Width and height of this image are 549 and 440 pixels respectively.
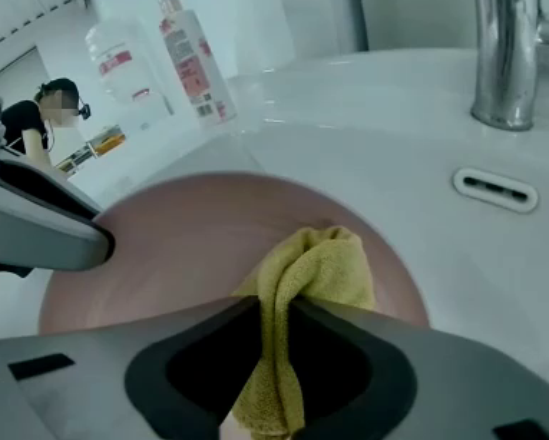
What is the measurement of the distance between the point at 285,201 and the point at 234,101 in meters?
0.290

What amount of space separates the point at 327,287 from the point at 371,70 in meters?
0.219

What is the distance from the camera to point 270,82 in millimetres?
292

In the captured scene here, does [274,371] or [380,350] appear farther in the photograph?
[274,371]

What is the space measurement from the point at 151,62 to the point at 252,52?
1.023 meters

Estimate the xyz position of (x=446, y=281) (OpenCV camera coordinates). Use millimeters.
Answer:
(122, 47, 130)

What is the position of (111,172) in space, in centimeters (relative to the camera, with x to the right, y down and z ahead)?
(-27.8, -7.4, 30.9)

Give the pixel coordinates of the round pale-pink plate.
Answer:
(174, 247)

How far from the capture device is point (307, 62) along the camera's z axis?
0.783 ft

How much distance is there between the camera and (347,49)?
0.310m

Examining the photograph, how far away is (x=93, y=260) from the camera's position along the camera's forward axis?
99mm

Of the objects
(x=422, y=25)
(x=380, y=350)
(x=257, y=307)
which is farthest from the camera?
(x=422, y=25)

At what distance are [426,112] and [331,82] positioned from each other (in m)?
0.131

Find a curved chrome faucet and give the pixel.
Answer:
[502, 48]

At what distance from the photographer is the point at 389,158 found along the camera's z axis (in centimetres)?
14.4

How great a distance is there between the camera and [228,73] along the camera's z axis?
0.388 metres

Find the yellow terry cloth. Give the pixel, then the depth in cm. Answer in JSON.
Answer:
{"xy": [310, 264], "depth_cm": 11.2}

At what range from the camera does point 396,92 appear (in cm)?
17.3

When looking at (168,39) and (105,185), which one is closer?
(168,39)

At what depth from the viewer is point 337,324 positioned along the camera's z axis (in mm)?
76
